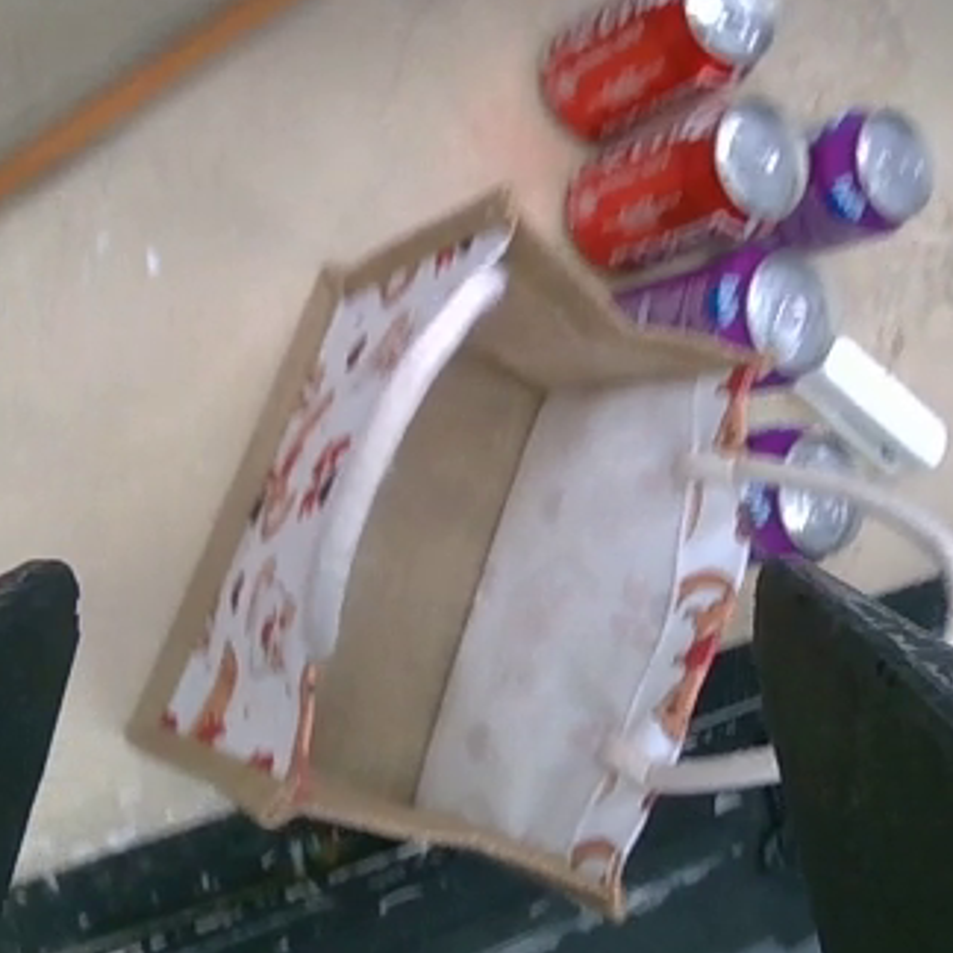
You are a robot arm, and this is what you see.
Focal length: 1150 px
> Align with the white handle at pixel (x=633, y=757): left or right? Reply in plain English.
It's right for the white handle at pixel (x=633, y=757).
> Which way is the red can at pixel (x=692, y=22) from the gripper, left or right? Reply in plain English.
Looks like right.
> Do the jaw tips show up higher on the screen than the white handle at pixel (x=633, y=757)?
Yes.
